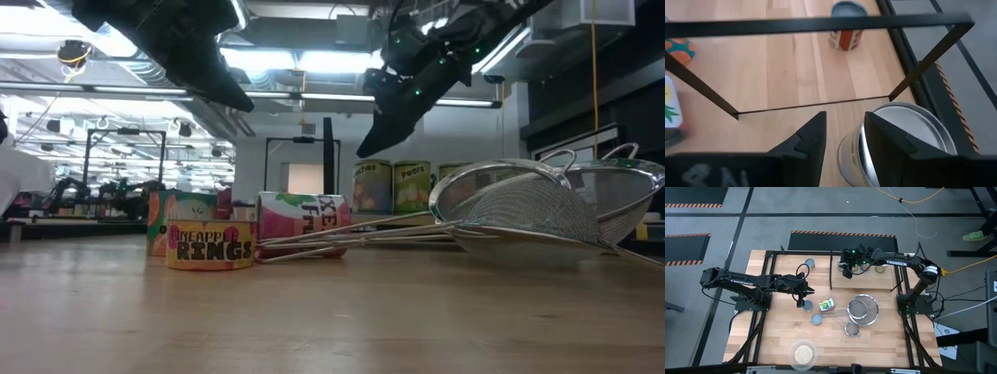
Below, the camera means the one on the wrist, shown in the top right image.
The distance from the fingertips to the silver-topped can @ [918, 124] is 6 centimetres.
